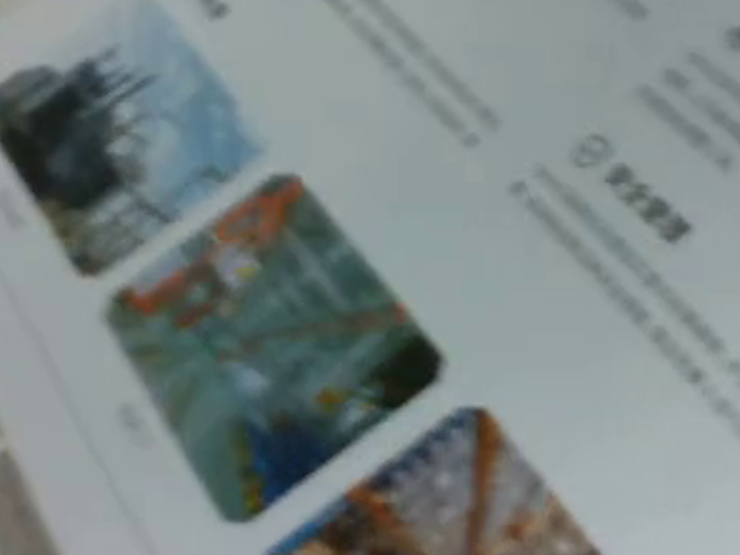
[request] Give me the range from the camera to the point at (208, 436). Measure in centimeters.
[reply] Around 23.5 cm.
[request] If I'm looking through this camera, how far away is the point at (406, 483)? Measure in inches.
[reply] 8.6 in.
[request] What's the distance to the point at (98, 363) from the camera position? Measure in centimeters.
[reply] Roughly 24.9 cm from the viewpoint.
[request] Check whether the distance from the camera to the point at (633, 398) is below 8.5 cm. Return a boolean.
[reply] False
